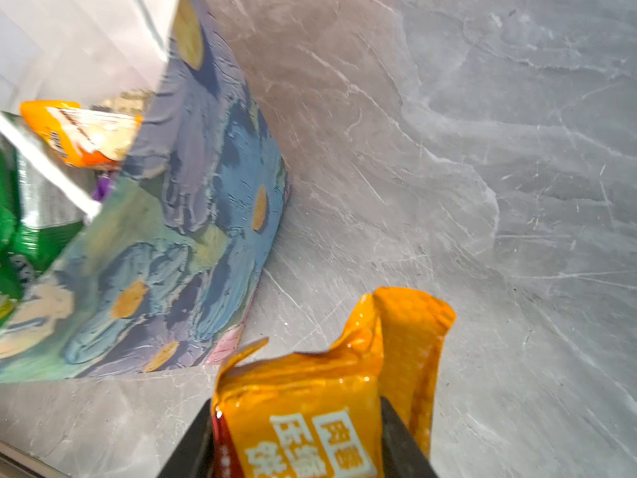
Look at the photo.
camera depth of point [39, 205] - 16.6 centimetres
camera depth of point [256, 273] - 30.6 centimetres
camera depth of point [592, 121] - 35.7 centimetres
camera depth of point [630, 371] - 28.4 centimetres
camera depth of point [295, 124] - 43.0 centimetres
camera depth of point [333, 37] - 46.8 centimetres
